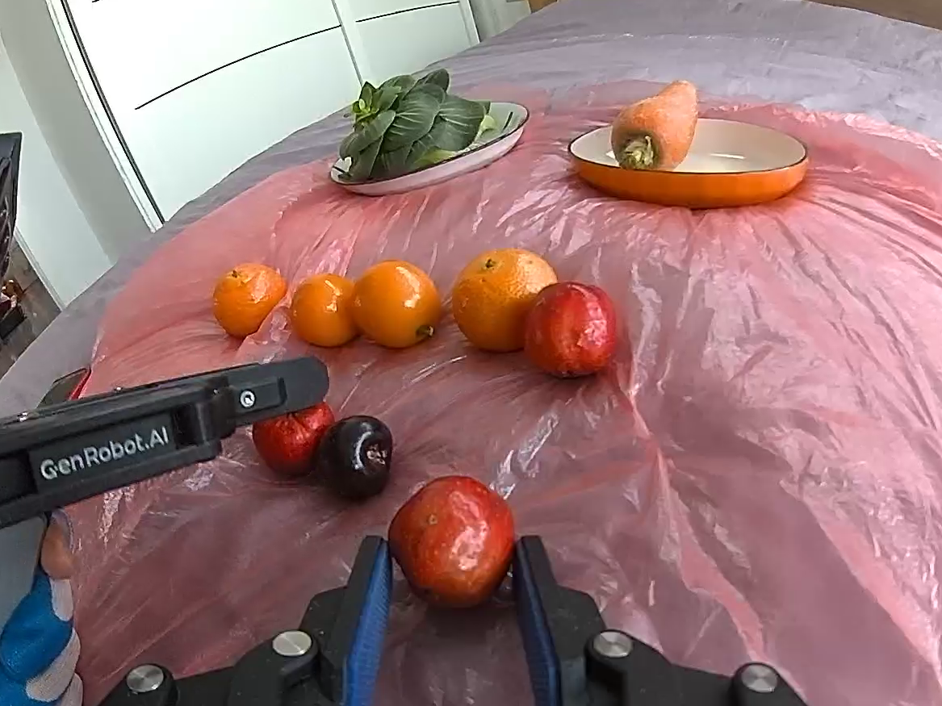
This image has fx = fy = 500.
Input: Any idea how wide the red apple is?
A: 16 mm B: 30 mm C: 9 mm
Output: B: 30 mm
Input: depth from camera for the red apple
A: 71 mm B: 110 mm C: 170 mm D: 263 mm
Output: B: 110 mm
